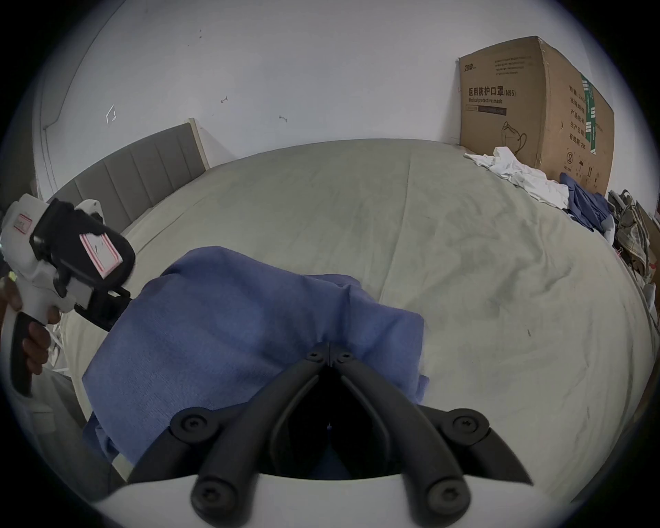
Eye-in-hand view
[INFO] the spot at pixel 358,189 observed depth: 12.1 inches
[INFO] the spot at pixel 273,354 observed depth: 4.7 inches
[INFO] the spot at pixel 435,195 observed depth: 10.7 inches
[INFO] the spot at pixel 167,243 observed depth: 11.0 inches
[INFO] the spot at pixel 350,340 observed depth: 4.5 inches
